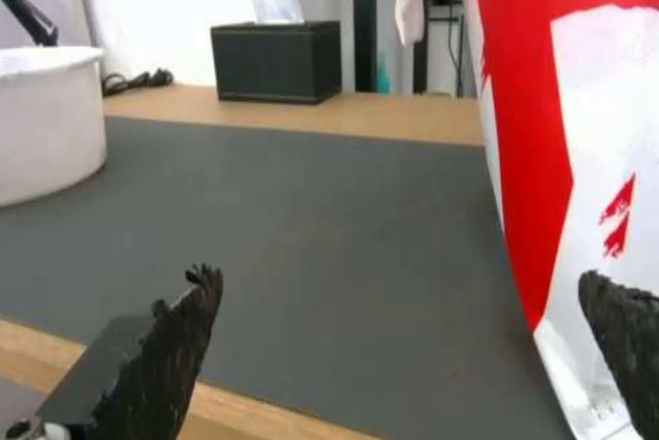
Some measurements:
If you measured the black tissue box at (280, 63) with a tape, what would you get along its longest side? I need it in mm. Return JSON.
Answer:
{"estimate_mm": 228}
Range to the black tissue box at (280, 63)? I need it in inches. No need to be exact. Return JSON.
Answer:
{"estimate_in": 29}
